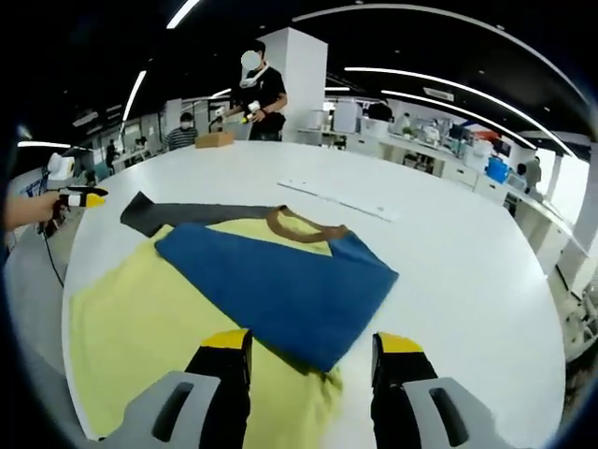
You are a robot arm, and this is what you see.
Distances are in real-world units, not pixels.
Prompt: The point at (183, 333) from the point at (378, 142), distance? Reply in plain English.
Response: Close to 233.6 centimetres.

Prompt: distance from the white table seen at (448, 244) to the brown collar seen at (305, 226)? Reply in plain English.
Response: About 26.2 centimetres apart.

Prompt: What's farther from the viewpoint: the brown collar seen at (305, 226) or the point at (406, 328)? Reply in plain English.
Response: That's the brown collar seen at (305, 226).

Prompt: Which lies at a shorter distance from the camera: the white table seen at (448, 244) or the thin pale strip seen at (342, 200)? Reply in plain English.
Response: The white table is nearer.

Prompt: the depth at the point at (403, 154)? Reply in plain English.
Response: About 389.9 centimetres from the camera.

